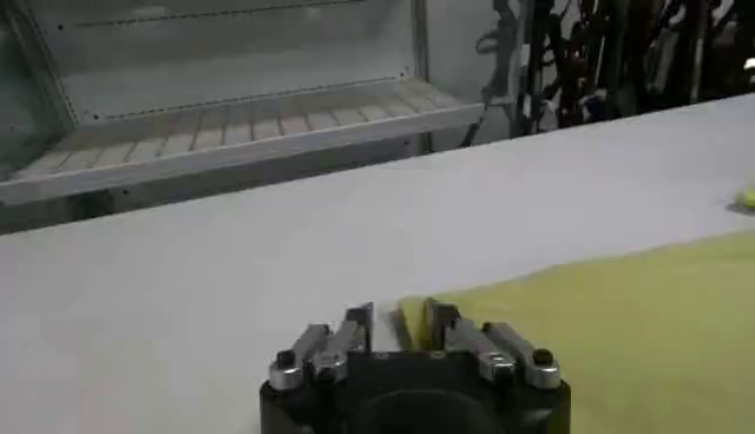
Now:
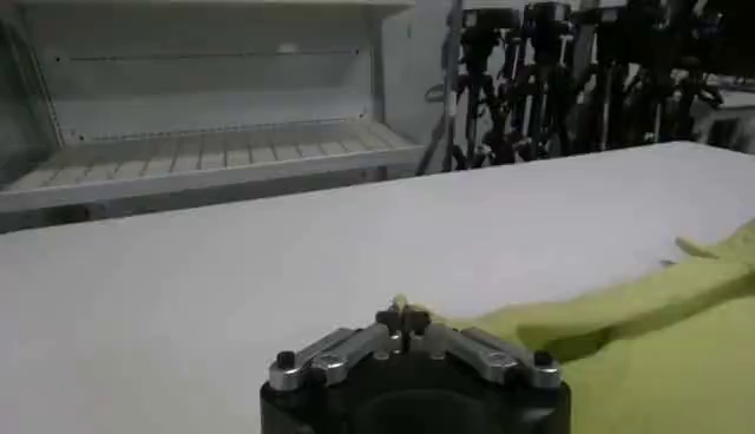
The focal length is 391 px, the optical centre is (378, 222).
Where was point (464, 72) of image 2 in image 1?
[523, 13]
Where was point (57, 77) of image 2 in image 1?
[61, 48]
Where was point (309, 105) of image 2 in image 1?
[342, 65]
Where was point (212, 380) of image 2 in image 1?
out of view
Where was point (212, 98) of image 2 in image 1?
[234, 63]
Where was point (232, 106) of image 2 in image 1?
[257, 71]
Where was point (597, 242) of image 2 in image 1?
out of view
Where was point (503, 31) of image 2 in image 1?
out of view
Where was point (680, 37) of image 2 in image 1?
out of view
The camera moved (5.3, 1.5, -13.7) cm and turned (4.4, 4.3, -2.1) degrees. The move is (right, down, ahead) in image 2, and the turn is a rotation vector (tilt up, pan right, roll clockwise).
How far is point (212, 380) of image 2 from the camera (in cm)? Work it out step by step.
Match in image 1: out of view, so can't triangulate
Estimated depth: about 26.6 cm
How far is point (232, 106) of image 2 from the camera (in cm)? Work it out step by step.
Match in image 1: (257, 71)
Lens distortion: small
Without the rotation = (257, 71) rotated by (-4.4, -4.3, 2.1) degrees = (233, 96)
Shift in y = 96 - 106 = -10 px
Pixels from centre = 96 - 222 = -126 px
Depth = (focal length * move down - pixels from centre * move ahead) / shift = (391 * 1.5 - (-126) * (-13.7)) / (-10) = (586.5 - 1726.2) / (-10) = -1139.7 / (-10) = 114.0 cm
